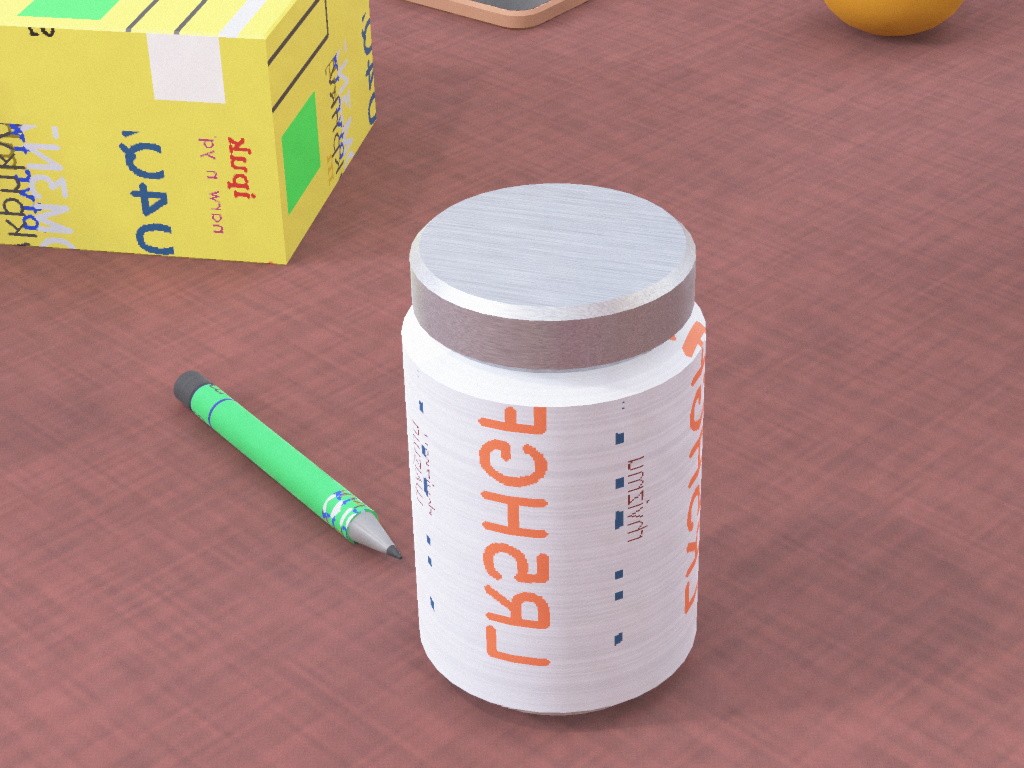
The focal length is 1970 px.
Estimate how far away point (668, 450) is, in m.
0.404
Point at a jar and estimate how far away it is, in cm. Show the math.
Location: (555, 445)
Endpoints: (554, 184), (554, 714)
Size in the image = 714 - 184 = 530 px
Real size: about 11.5 cm
Distance = focal length * real size / size in the image = 1970 * 11.5 / 530 = 42.7 cm
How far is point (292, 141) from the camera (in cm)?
61.5
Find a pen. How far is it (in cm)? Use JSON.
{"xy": [284, 463], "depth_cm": 50.9}
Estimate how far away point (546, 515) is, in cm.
40.1
